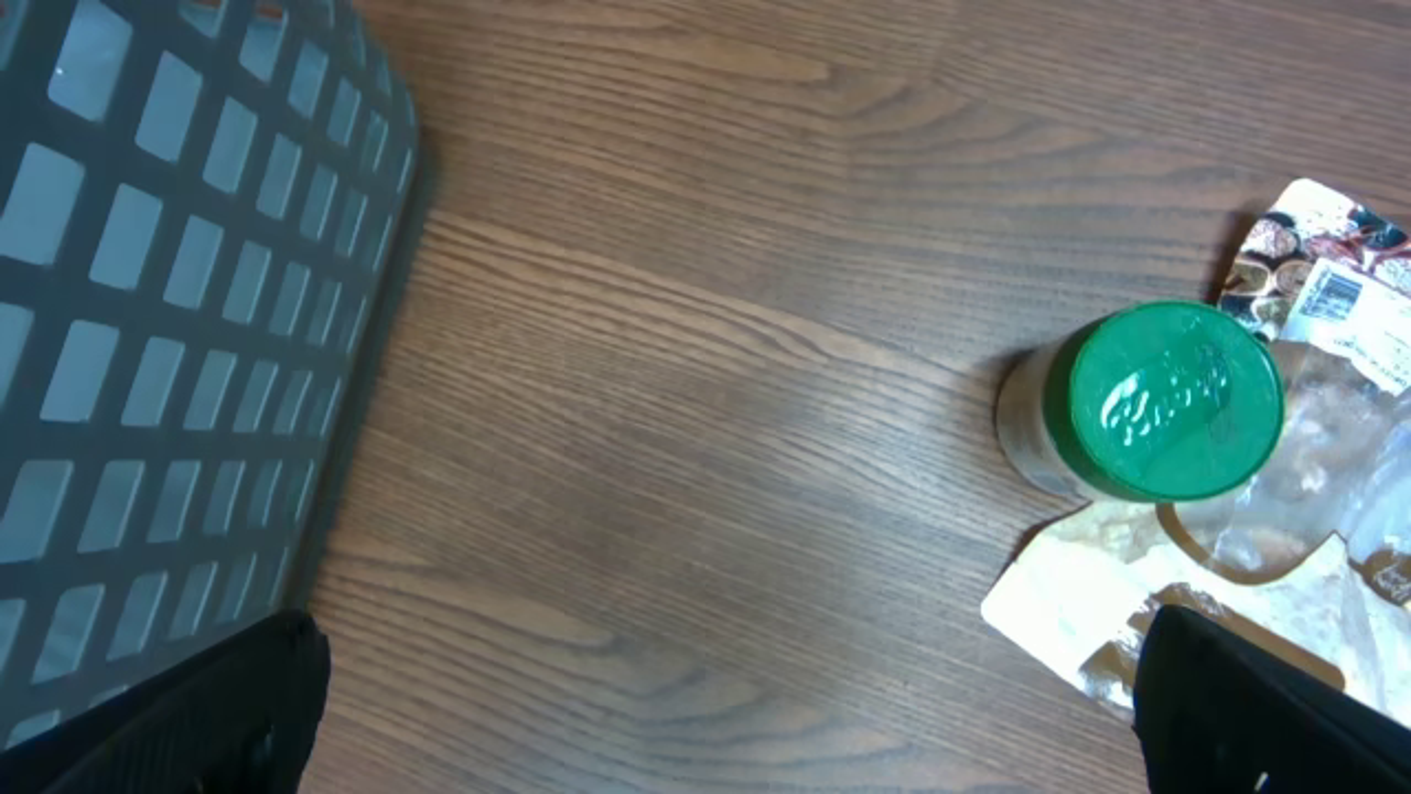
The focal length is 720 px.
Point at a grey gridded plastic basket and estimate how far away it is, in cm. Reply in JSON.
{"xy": [208, 117], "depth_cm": 19.5}
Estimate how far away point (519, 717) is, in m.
0.321
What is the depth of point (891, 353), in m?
0.322
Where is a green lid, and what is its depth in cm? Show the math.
Pixel: (1162, 389)
Endpoints: (1162, 303), (1162, 499)
Apparent size = 499 - 303 = 196 px
Real size ≈ 6.3 cm
Depth = focal length · real size / apparent size = 720 · 6.3 / 196 = 23.1 cm
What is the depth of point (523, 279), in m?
0.344
